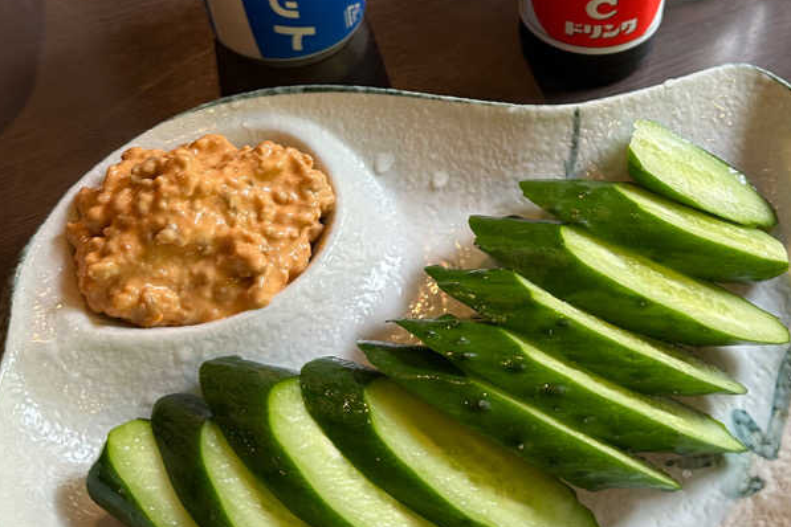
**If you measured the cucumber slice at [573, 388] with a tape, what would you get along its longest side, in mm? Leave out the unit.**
81

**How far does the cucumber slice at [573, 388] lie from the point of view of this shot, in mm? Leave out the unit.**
294

